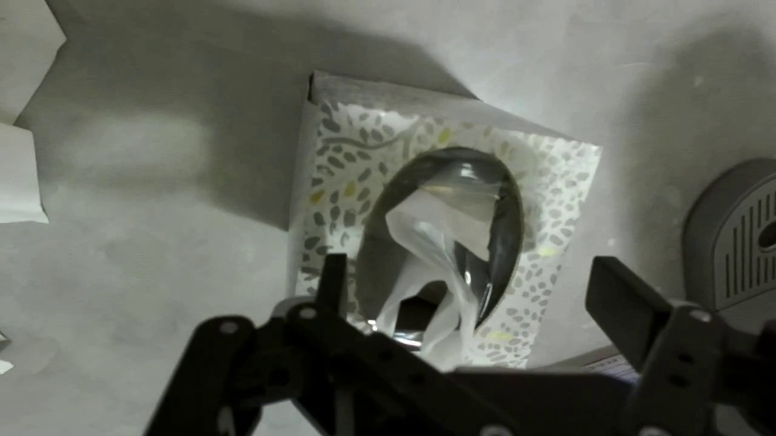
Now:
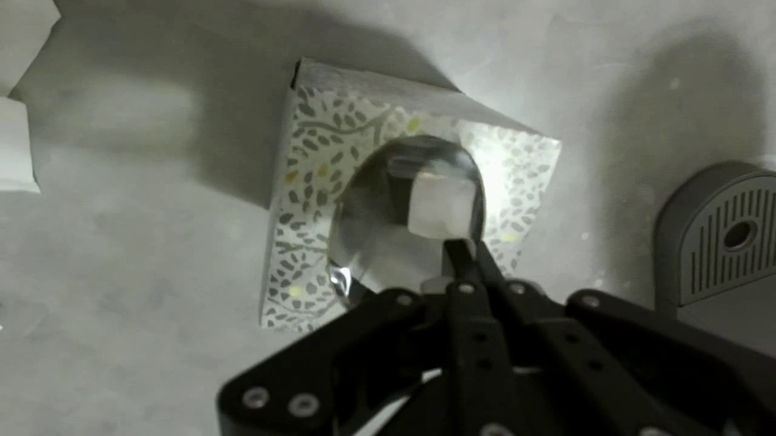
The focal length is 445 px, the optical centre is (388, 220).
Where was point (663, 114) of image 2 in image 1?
[688, 112]
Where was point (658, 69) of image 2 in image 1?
[681, 66]
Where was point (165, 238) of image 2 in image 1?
[178, 264]
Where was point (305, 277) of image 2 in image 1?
hidden
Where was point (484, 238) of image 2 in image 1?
[521, 254]
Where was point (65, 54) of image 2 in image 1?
[70, 80]
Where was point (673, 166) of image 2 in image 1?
[700, 166]
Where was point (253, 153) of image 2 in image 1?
[266, 172]
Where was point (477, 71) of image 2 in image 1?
[494, 77]
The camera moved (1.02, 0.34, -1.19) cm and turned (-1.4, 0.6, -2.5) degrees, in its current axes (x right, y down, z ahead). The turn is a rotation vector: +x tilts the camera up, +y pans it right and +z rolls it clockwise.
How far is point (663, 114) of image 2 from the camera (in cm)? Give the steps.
In image 1: (688, 112)
Lens distortion: small
With the camera's turn undone = (688, 112) rotated by (1.4, -0.6, 2.5) degrees = (688, 114)
Parallax in x = 688 - 663 = 25 px
Pixels from centre = 688 - 388 = 300 px
Depth = (focal length · move right - pixels from centre · move ahead) / parallax = (445 · 1.02 - 300 · (-1.19)) / 25 = (453.9 - (-357)) / 25 = 810.9 / 25 = 32.4 cm
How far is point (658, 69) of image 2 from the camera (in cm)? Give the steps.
In image 1: (681, 66)
Lens distortion: small
With the camera's turn undone = (681, 66) rotated by (1.4, -0.6, 2.5) degrees = (683, 68)
Parallax in x = 683 - 658 = 25 px
Pixels from centre = 683 - 388 = 295 px
Depth = (focal length · move right - pixels from centre · move ahead) / parallax = (445 · 1.02 - 295 · (-1.19)) / 25 = (453.9 - (-351.05)) / 25 = 804.95 / 25 = 32.2 cm
